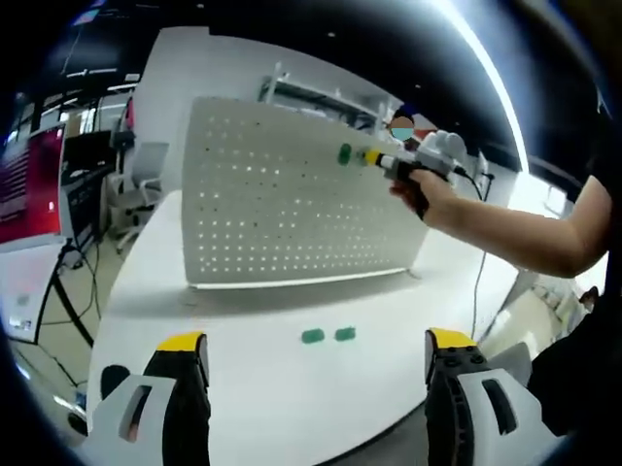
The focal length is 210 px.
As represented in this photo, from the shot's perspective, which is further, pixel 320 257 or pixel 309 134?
pixel 320 257

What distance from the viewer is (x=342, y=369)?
0.299m

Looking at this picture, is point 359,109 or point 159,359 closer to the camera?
point 159,359

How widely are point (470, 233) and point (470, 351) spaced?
204 mm

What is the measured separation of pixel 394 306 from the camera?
1.618 feet

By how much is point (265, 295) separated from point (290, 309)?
63 mm

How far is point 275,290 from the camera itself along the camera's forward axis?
45.5 cm

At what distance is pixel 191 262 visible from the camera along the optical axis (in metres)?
0.355

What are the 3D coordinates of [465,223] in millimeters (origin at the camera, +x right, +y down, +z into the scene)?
(195, -18, 216)

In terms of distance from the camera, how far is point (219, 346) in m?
0.283

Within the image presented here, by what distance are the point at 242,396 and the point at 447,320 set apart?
0.539 metres

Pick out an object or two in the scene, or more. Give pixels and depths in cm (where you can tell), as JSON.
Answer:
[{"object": "office chair", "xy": [136, 189]}, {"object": "cable", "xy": [476, 287]}, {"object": "green hook", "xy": [344, 152], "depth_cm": 38.8}, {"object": "white table", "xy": [243, 311], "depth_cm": 37.3}, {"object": "white pegboard mounting plate", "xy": [292, 194], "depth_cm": 38.5}]

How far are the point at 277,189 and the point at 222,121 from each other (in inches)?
6.30

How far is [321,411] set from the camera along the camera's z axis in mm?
220

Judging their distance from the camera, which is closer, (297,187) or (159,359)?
(159,359)

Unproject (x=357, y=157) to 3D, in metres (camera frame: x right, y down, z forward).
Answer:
(0.090, -0.167, 0.404)

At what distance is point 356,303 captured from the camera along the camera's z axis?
18.77 inches

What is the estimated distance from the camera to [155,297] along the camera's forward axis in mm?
318
